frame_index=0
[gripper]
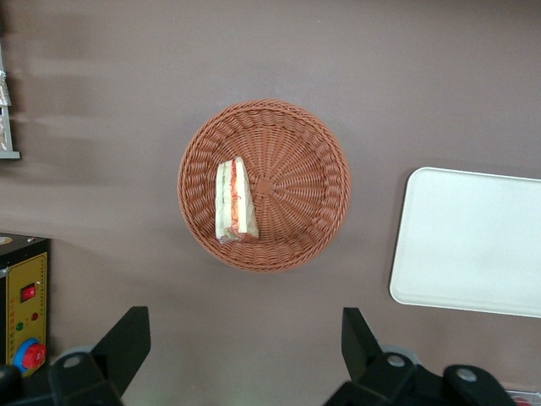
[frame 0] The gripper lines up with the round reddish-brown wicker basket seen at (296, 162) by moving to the right.
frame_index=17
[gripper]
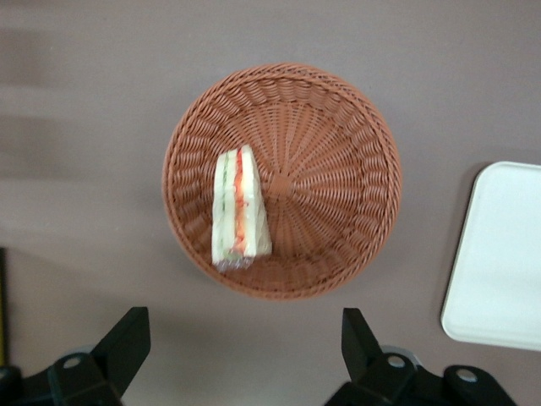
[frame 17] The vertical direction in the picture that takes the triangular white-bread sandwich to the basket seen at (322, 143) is up.
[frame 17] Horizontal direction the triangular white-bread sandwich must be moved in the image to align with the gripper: right.
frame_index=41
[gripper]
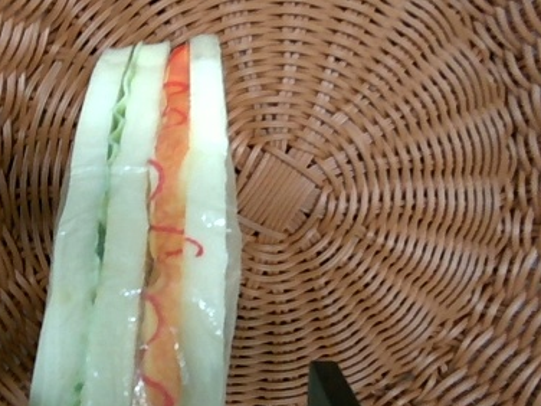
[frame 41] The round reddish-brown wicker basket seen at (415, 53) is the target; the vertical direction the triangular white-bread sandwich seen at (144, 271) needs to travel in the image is up.
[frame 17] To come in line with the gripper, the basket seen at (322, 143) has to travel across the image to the left.
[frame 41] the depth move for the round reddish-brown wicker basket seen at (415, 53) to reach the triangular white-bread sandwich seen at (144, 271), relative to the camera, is closer
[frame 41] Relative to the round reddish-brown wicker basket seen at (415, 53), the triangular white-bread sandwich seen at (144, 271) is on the left in the image.
